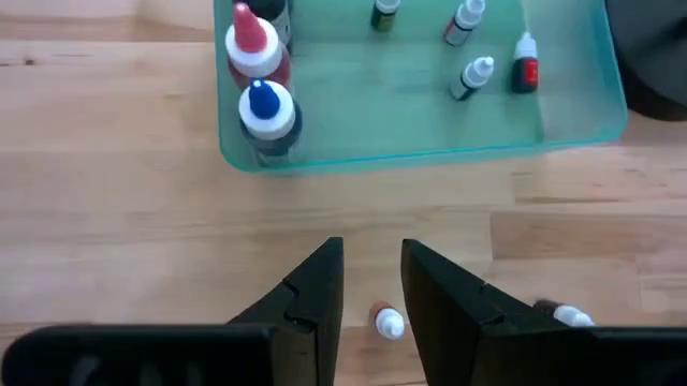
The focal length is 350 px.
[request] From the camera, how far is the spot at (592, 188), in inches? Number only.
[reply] 11.3
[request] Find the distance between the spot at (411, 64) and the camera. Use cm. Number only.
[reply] 28.6
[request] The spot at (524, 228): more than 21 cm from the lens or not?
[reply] yes
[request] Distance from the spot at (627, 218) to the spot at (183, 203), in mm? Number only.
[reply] 357
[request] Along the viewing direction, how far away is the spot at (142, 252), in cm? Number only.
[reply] 25.2
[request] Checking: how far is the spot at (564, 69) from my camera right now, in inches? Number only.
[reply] 11.7
